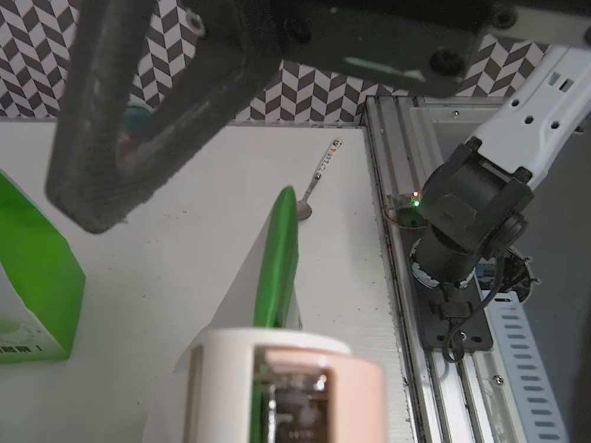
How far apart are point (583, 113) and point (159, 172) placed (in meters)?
0.36

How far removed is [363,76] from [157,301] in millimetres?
363

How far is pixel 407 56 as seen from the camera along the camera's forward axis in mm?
110

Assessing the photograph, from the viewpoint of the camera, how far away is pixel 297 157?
58.1 centimetres

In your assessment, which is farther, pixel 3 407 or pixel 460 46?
pixel 3 407

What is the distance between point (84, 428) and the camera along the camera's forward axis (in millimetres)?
329

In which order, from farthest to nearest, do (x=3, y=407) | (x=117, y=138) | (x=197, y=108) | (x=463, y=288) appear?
(x=463, y=288), (x=3, y=407), (x=197, y=108), (x=117, y=138)

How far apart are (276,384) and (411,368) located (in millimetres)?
391

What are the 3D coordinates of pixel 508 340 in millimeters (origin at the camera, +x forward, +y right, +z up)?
(442, 217, -118)

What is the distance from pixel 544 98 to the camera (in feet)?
1.16

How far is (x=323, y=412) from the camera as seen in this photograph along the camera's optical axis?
0.06 m

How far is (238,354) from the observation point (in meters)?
0.06

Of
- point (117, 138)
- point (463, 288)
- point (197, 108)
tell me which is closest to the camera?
point (117, 138)

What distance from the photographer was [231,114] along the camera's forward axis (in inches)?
4.46

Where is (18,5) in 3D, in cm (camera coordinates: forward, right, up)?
(54.5, -39.1, 28.3)

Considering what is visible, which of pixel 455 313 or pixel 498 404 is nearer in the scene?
pixel 498 404

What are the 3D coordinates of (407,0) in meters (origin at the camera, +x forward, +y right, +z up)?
(0.104, 0.024, 0.047)

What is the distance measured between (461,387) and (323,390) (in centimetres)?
40.1

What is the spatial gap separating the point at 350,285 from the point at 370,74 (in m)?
0.36

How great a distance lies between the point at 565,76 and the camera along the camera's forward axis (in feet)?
1.15

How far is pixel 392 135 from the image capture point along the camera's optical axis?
0.61 metres

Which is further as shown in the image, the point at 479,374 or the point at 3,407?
the point at 479,374

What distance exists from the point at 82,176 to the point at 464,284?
0.44m
